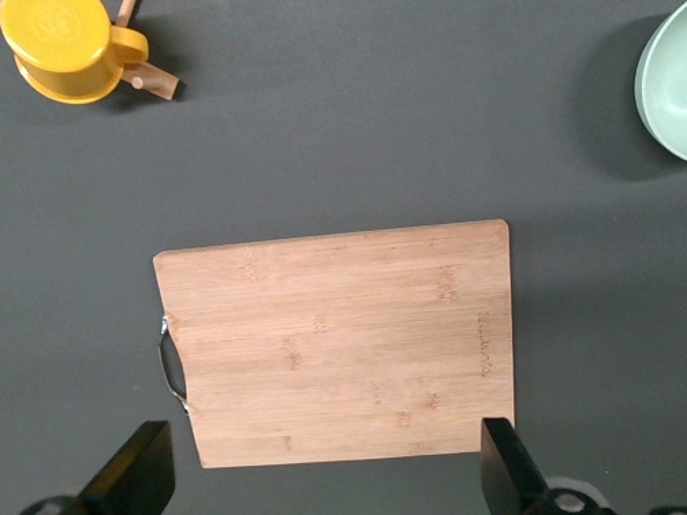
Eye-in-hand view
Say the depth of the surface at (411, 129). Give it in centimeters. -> ~46.5 cm
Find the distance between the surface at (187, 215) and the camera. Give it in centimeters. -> ~50.4 cm
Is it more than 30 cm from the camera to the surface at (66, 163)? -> Yep
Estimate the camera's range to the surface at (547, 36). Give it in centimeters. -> ~43.5 cm
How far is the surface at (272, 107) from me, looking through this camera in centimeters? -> ~47.0 cm
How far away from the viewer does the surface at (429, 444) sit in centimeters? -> ~54.2 cm
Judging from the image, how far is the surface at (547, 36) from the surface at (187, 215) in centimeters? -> ~35.6 cm
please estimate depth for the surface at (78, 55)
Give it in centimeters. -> ~36.9 cm
